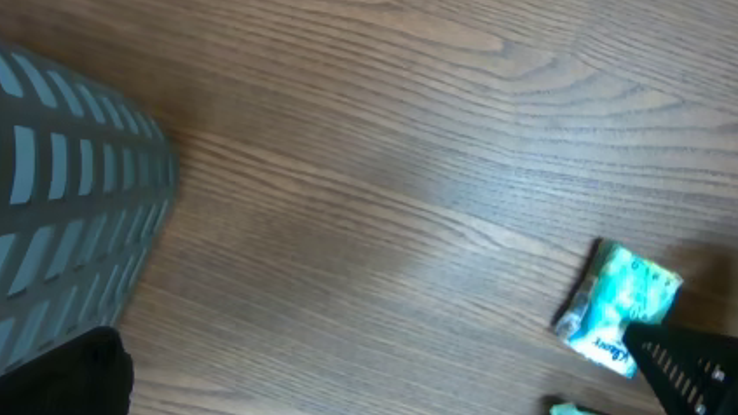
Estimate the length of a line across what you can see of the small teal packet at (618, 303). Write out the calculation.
Real span ≈ 7.3 cm
Edges: (589, 359), (643, 258)
Apparent span = √((643 − 589)² + (359 − 258)²) = 115 px
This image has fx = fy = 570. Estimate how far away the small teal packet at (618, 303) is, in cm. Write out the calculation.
Distance = focal length × real span / apparent span = 570 × 7.3 / 115 = 36.2 cm
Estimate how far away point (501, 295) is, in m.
0.385
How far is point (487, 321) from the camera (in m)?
0.384
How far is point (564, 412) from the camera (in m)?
0.363
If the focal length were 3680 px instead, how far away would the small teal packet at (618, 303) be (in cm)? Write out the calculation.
Distance = focal length × real span / apparent span = 3680 × 7.3 / 115 = 233.6 cm
